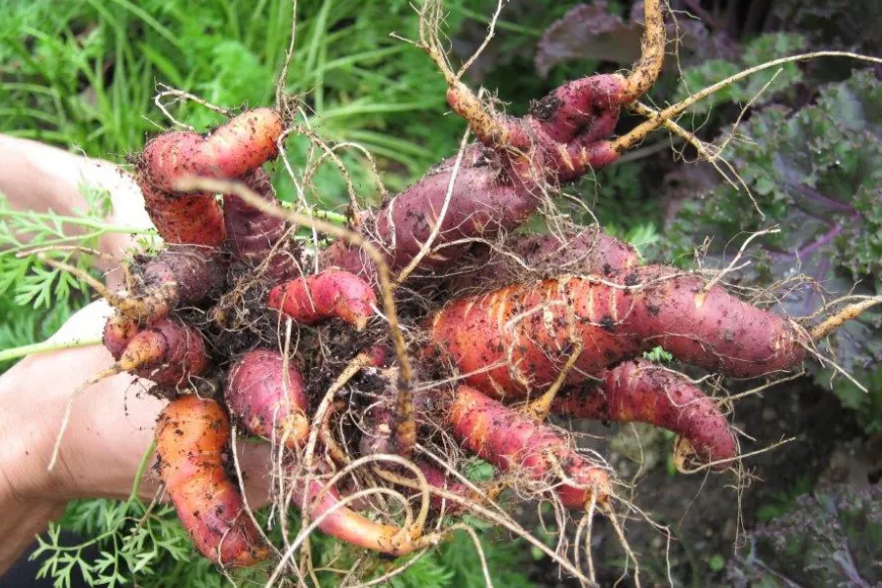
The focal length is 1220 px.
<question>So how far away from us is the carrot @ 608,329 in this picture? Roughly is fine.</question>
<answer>43 cm</answer>
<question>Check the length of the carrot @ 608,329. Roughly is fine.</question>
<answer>13 cm</answer>
